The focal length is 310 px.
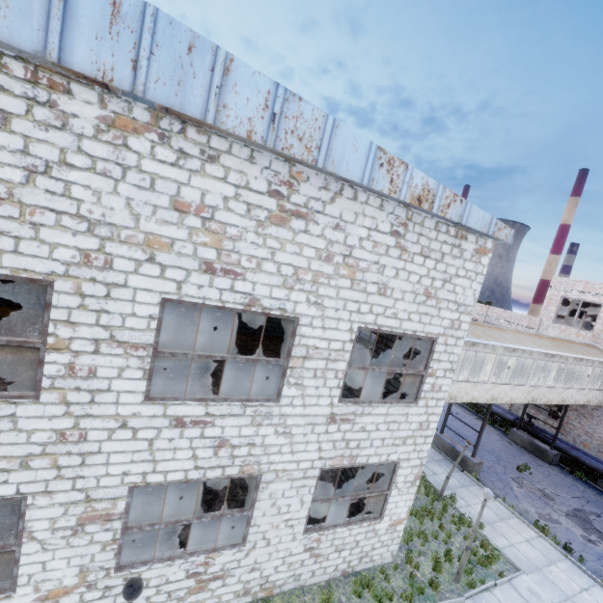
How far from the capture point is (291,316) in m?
6.96

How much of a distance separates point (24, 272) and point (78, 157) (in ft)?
6.55

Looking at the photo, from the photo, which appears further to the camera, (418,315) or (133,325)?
(418,315)

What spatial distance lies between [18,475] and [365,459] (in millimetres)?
7744

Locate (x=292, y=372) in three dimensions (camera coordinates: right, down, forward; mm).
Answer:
(-200, 1671, 7240)

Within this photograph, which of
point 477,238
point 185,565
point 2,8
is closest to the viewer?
point 2,8

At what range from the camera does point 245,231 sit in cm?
611

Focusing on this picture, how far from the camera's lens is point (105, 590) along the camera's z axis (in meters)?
6.59

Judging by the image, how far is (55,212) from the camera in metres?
4.90

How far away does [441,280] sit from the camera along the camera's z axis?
8.46m

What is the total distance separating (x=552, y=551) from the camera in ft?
41.1

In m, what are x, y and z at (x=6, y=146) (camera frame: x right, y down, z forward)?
(-4.27, -2.25, 4.52)

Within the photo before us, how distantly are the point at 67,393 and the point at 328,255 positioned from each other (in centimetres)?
565

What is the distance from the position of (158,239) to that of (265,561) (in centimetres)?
858

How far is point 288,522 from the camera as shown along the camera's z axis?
26.9ft

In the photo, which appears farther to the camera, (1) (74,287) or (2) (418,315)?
(2) (418,315)

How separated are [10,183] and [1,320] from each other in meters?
9.07

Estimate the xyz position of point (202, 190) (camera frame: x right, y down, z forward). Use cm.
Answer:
(-180, -202, 565)

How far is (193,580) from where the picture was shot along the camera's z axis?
7.41m

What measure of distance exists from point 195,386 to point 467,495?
46.8ft

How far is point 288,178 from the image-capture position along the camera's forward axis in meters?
6.22

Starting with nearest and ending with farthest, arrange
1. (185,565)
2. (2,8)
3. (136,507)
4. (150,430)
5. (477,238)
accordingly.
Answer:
(2,8) → (150,430) → (185,565) → (477,238) → (136,507)

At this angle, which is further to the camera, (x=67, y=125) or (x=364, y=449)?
(x=364, y=449)
